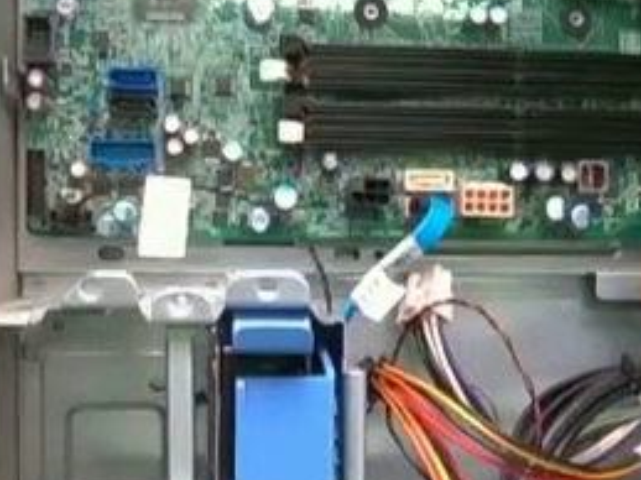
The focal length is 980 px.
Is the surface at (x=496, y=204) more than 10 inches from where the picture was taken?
yes
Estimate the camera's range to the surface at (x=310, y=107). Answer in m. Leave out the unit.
0.338
